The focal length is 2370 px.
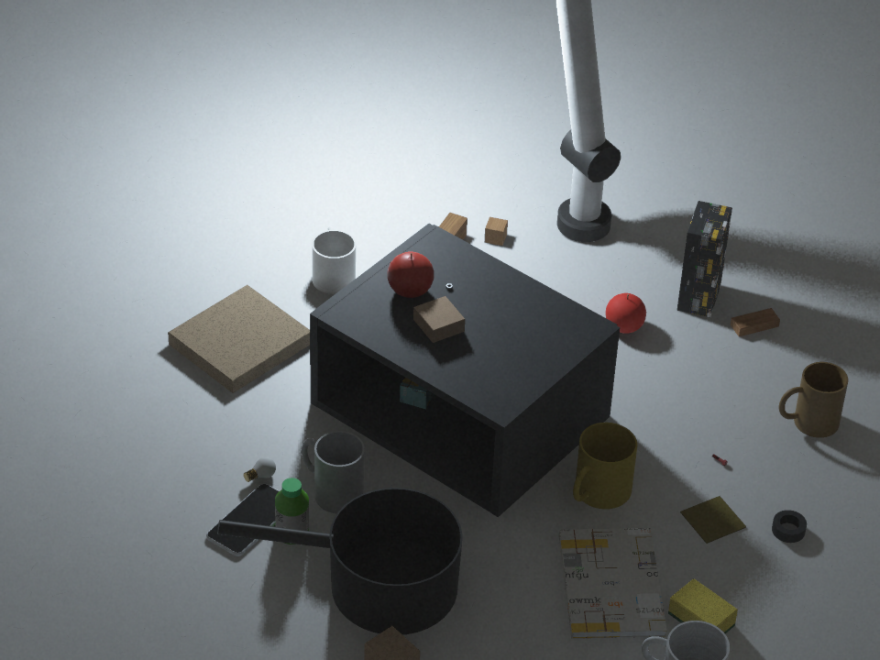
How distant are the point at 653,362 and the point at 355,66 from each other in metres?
0.982

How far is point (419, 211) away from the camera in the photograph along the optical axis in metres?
4.308

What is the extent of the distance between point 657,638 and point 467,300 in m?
0.672

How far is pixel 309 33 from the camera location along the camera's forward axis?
4707mm

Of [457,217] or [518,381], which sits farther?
[457,217]

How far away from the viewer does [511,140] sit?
4471mm

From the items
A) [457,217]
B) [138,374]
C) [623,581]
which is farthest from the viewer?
[457,217]

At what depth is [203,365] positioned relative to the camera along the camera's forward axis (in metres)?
3.969

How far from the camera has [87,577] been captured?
3630mm

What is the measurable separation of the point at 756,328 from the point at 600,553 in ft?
2.001

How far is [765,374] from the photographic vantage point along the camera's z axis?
4016 mm

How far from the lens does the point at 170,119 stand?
4.486m

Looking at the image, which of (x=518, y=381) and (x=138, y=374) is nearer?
(x=518, y=381)

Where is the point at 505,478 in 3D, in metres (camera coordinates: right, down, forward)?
(0.102, 0.233, 3.707)

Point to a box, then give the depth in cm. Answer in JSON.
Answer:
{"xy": [704, 258], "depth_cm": 403.7}

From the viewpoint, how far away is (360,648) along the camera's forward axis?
3.544 m

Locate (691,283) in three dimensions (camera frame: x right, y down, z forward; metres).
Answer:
(0.433, -0.080, 4.080)

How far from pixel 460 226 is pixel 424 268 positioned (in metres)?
0.436
